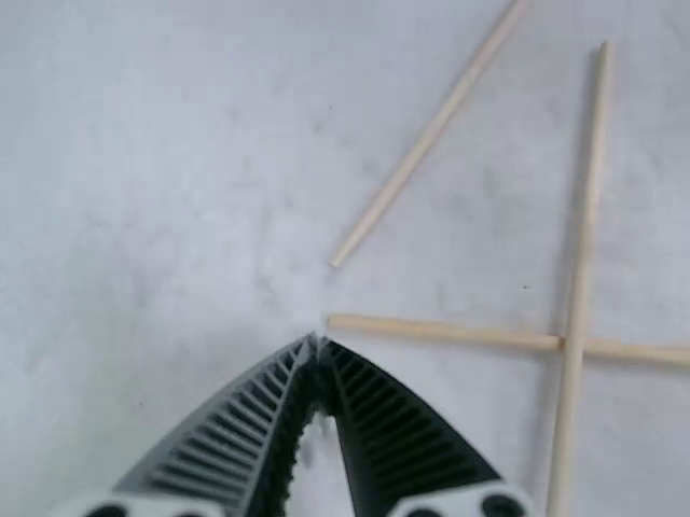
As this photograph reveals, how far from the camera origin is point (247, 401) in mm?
105

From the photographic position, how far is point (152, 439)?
15.8 cm

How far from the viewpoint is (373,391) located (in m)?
0.110

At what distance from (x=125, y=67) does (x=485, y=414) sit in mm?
179

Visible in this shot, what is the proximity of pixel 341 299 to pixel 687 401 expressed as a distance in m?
0.103

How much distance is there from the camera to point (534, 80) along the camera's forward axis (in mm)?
161

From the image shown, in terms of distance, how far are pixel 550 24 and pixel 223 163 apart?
120 millimetres

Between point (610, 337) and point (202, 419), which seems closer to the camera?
point (202, 419)

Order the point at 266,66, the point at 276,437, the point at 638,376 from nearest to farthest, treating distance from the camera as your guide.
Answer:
the point at 276,437 < the point at 638,376 < the point at 266,66

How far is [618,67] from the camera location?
15.7cm

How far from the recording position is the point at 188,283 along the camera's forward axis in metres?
0.167

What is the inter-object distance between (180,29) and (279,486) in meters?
0.169

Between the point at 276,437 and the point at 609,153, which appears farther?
the point at 609,153

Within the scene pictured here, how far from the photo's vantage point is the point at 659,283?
0.471ft

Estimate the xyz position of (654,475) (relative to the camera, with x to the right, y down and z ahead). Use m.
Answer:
(0.089, 0.062, 0.135)

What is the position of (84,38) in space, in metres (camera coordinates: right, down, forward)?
(-0.100, -0.086, 0.198)

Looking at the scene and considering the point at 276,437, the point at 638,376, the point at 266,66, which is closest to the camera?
the point at 276,437

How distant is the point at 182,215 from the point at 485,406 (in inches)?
4.62

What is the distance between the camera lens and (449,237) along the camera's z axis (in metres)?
0.156

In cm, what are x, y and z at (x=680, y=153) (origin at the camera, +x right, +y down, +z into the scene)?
(10.5, -3.0, 14.9)

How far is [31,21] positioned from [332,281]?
0.563 feet

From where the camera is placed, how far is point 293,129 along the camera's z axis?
173 mm
